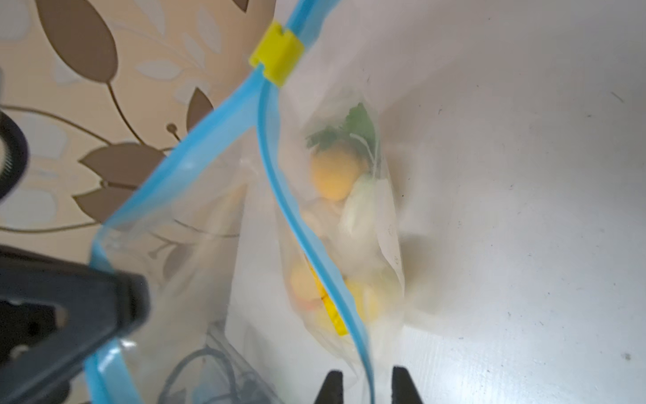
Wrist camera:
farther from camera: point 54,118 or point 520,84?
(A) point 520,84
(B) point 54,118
B
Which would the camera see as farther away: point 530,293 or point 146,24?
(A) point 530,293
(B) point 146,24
B
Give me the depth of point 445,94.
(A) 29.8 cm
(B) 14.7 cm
A
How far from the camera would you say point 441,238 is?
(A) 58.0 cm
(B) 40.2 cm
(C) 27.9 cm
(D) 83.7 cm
C
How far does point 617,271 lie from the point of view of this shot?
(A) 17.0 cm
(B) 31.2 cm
A
